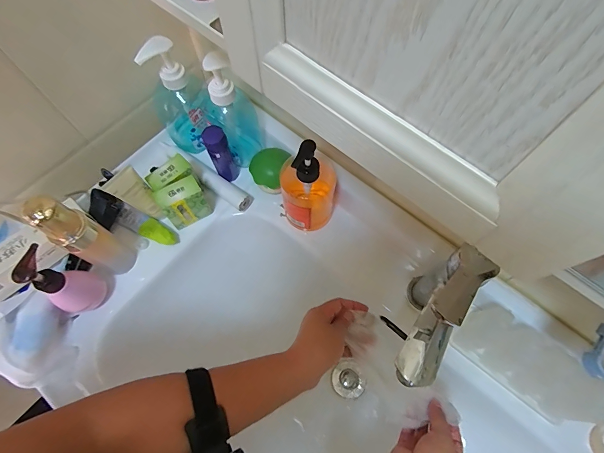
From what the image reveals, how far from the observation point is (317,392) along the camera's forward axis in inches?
22.14

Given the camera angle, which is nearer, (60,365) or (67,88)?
(60,365)

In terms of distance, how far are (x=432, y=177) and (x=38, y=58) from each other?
54.8 centimetres

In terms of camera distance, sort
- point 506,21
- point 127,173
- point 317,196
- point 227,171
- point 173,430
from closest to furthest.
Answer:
point 506,21 → point 173,430 → point 127,173 → point 317,196 → point 227,171

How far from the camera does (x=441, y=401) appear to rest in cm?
43.2

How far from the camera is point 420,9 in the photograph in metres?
0.134

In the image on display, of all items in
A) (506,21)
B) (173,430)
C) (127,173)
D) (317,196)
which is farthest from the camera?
(317,196)

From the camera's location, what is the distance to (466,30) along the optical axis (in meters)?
0.127

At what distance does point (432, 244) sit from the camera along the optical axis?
0.484 meters

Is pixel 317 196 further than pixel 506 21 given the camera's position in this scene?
Yes

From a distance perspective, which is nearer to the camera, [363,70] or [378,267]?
[363,70]

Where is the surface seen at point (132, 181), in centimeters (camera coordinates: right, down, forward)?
(-21.7, -5.7, 43.9)

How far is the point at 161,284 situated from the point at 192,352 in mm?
110

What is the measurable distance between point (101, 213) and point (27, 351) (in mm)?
199

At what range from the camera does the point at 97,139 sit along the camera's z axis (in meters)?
0.543

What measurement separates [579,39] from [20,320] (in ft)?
1.856

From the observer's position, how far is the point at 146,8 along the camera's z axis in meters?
0.502

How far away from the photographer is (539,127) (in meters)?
0.134

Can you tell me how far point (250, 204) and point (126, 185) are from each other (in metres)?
0.181

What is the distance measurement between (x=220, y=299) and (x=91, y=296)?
0.171 meters

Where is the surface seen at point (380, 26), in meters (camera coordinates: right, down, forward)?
(0.035, -0.088, 0.151)

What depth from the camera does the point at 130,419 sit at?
28.5 cm

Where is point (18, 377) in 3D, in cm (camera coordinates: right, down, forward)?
(-34.0, 18.1, 41.3)
